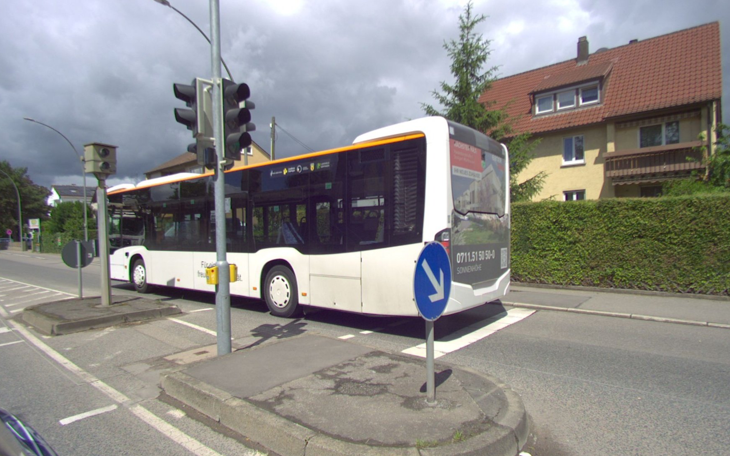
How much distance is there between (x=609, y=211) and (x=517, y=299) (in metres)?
4.74

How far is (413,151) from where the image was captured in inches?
227

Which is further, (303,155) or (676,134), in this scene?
(676,134)

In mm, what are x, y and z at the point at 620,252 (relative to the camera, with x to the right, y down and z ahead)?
(5609, 535, 9147)

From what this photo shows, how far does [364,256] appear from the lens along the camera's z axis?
6.17m

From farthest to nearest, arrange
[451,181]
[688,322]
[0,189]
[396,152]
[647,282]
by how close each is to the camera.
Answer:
[0,189] → [647,282] → [688,322] → [396,152] → [451,181]

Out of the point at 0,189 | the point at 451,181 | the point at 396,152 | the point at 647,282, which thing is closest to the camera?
the point at 451,181

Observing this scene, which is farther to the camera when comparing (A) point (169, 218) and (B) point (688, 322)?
(A) point (169, 218)

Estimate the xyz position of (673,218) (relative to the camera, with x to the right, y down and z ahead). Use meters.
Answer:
(6.27, -0.20, 8.49)

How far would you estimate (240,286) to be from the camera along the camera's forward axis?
8.14 m

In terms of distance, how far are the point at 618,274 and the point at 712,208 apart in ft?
6.88

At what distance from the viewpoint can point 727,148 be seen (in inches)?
695

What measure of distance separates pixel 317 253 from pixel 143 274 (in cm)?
648

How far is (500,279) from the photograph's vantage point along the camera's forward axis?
5.52m

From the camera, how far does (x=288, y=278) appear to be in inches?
288

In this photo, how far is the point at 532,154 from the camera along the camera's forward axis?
6906 mm

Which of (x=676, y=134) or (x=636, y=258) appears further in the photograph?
(x=676, y=134)

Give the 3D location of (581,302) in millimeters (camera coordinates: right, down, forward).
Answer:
(4194, 1409, 8067)

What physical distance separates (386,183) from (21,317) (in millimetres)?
7197

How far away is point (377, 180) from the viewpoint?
27.9 feet

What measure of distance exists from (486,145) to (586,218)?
5.56 m

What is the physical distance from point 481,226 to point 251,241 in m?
5.58

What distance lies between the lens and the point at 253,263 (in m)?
7.91
